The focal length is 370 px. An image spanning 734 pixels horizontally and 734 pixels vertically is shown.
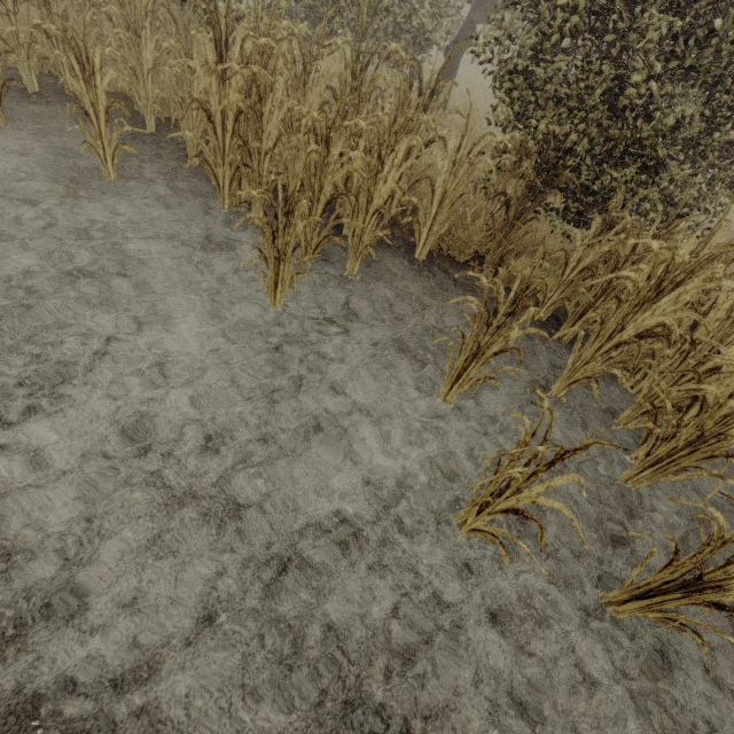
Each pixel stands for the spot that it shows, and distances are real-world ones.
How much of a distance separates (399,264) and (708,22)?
139 inches

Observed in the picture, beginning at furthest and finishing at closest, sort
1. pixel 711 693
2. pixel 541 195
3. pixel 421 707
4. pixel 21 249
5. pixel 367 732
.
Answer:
pixel 541 195, pixel 21 249, pixel 711 693, pixel 421 707, pixel 367 732

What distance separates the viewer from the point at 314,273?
12.7ft

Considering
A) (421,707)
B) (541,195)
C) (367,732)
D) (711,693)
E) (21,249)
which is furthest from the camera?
(541,195)

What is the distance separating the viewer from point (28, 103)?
4598 mm

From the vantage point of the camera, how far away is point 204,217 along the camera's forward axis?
4000 millimetres

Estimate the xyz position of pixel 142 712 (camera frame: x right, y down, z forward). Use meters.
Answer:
(-0.92, 1.41, 1.50)

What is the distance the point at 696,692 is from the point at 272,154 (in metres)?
5.06

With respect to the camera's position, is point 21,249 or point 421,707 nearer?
point 421,707

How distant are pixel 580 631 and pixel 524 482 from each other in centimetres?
115

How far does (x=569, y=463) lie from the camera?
3.04 metres

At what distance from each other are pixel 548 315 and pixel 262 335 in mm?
3359

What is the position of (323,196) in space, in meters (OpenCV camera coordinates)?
(-0.39, -1.54, 3.32)

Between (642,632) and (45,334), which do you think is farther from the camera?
(45,334)

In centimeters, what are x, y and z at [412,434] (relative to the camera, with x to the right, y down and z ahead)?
(35, 52, 282)

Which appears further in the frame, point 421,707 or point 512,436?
point 512,436

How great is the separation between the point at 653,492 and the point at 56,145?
22.9 ft

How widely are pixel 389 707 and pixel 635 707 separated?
140 centimetres

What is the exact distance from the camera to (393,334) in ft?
11.7

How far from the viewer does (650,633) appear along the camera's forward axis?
2275 millimetres

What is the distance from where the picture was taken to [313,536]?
2.13 m

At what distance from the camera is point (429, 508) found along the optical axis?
2443 millimetres

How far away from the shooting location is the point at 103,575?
176cm
